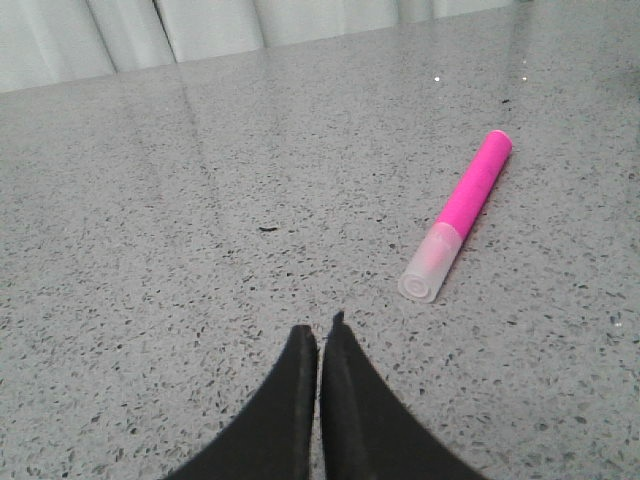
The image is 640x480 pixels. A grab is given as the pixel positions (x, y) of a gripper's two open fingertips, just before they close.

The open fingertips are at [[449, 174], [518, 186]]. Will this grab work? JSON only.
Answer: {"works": true}

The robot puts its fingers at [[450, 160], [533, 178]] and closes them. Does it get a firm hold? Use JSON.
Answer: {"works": true}

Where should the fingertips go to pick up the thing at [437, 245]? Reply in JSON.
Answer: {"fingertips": [[434, 194], [510, 206]]}

